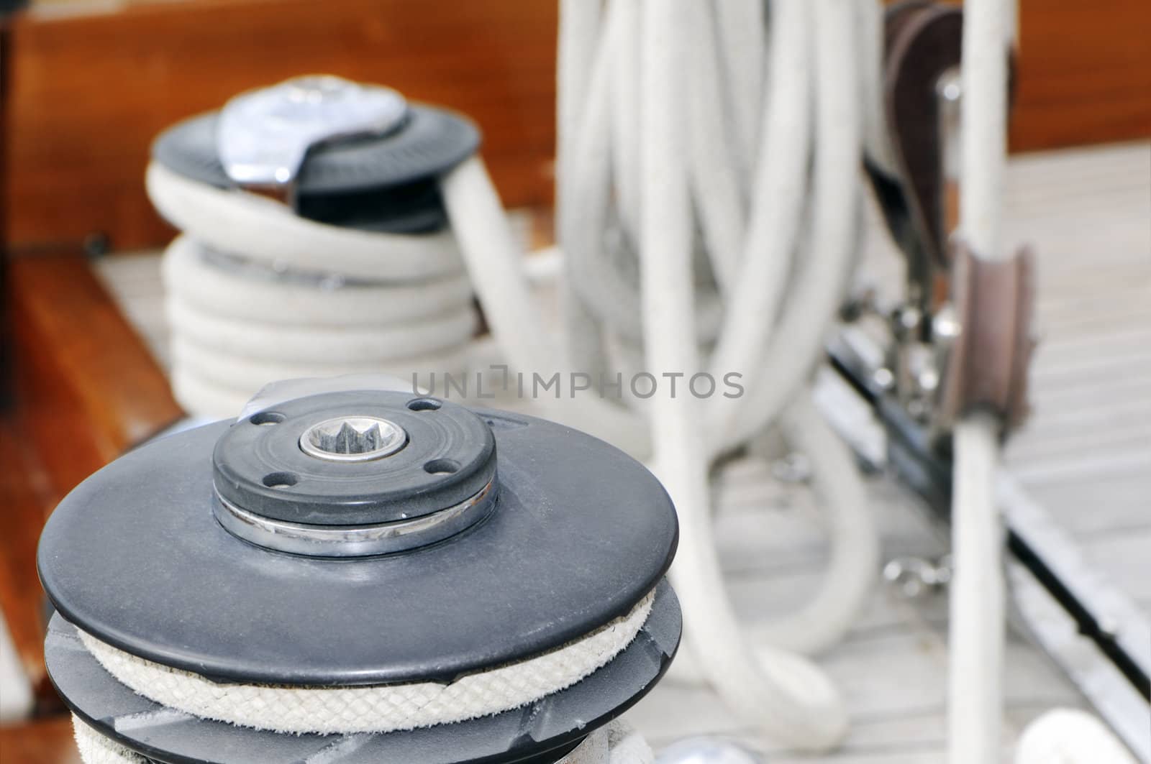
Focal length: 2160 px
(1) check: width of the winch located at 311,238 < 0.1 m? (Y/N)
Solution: N.
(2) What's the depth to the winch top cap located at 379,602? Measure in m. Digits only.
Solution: 0.559
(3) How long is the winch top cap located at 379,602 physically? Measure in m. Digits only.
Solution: 0.166
